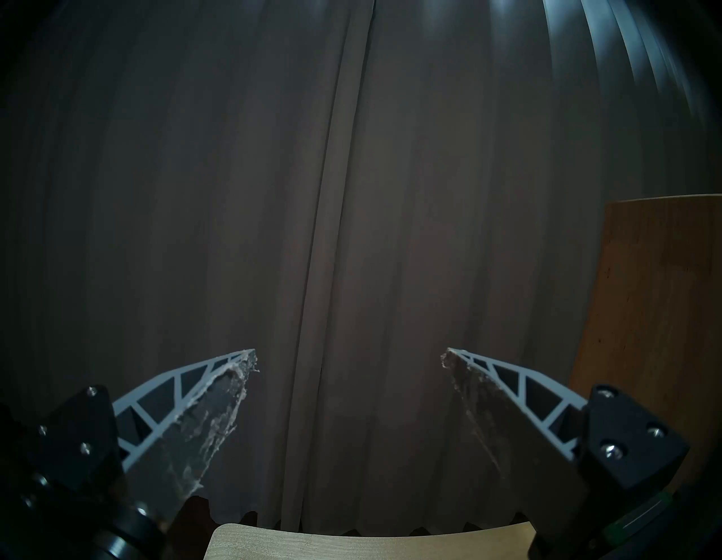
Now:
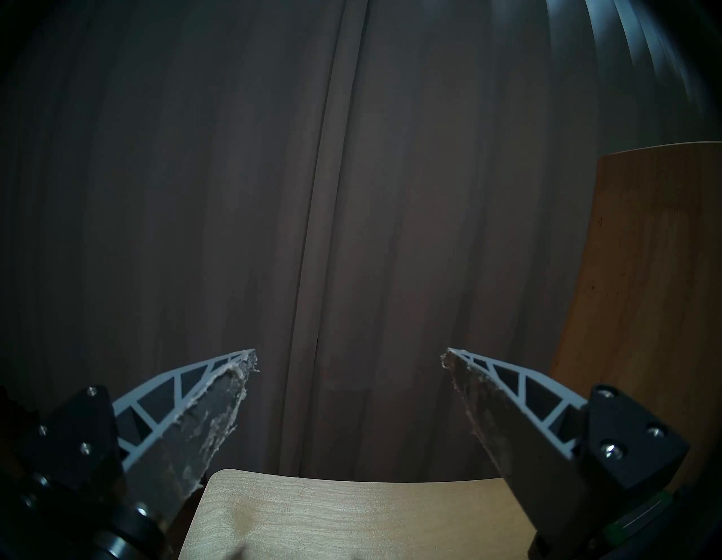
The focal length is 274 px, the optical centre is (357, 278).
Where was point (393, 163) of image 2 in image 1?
[394, 193]
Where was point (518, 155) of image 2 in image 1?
[520, 181]
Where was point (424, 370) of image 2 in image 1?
[430, 401]
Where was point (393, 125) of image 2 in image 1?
[394, 155]
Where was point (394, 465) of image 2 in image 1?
[399, 496]
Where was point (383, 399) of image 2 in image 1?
[388, 431]
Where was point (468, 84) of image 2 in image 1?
[470, 111]
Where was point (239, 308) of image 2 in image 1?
[241, 340]
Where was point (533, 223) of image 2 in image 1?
[537, 249]
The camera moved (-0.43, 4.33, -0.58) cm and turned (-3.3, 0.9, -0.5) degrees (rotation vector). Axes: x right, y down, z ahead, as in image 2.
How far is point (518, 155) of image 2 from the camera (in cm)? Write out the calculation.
Same point in image 1: (520, 181)
Lens distortion: too large to triangulate
Depth by eye ≈ 80.2 cm
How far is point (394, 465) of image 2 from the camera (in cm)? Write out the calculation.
Same point in image 1: (399, 496)
Lens distortion: too large to triangulate
Depth by eye ≈ 92.2 cm
